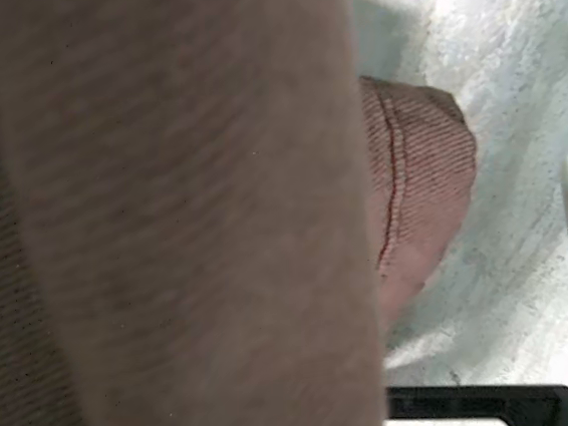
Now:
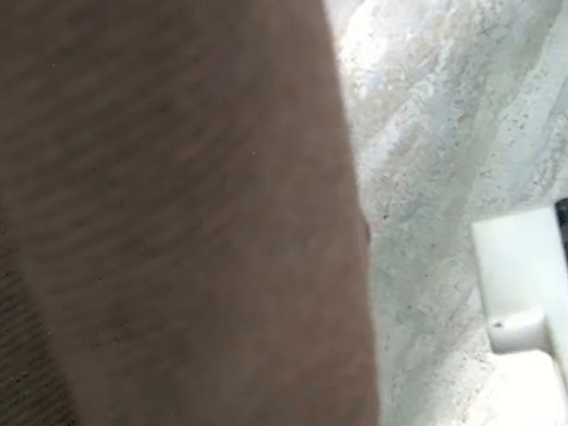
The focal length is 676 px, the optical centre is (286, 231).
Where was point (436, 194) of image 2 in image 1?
[498, 152]
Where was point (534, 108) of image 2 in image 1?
out of view
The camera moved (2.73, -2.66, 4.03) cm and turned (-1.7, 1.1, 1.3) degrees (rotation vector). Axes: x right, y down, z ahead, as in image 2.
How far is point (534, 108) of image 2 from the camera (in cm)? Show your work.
Same point in image 1: out of view, so can't triangulate
Depth by eye ≈ 23.3 cm
